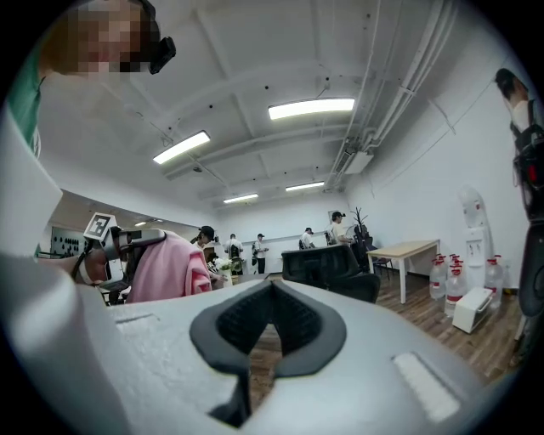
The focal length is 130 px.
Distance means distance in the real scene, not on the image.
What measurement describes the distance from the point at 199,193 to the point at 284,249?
4.22 meters

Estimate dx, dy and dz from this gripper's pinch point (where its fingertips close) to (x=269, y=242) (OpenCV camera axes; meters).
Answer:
(-0.107, 1.007, 5.206)

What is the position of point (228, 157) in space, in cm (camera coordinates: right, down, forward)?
(-113.0, -152.5, 300.2)

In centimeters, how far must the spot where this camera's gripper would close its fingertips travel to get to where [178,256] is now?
23.3

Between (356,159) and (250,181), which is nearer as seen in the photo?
(356,159)

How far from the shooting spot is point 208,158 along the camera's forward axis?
122.83 inches

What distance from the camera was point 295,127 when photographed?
2636 millimetres

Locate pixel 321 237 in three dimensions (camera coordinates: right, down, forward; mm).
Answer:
(1997, 820, 4996)

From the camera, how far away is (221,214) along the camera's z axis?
19.508 feet

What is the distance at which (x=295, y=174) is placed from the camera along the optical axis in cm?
442.6

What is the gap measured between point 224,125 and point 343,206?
5.15m

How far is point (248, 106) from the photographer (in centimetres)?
203.0

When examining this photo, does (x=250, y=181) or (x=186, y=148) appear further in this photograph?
(x=250, y=181)

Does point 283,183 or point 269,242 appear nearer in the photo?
point 283,183

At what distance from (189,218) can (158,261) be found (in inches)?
190.66

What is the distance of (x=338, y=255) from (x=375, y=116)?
11.013 feet

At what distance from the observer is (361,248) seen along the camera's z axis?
106.29 inches

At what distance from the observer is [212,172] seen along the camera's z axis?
3.74 meters

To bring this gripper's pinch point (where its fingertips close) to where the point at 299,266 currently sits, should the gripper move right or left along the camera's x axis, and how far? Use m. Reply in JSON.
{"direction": "right", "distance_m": 0.128}

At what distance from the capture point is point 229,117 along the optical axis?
220.1 cm

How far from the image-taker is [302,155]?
11.472 feet

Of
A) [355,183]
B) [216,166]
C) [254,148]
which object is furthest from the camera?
[355,183]

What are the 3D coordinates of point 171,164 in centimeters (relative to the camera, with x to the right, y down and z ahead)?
(-298.1, -156.2, 304.3)

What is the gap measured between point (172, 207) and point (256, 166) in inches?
118.05

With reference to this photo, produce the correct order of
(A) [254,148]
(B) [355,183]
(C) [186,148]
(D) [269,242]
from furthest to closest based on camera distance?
(D) [269,242] → (B) [355,183] → (A) [254,148] → (C) [186,148]

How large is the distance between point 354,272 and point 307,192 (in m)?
5.14

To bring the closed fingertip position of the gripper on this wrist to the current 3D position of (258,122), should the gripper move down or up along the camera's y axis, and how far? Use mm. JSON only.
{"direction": "up", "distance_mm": 2130}
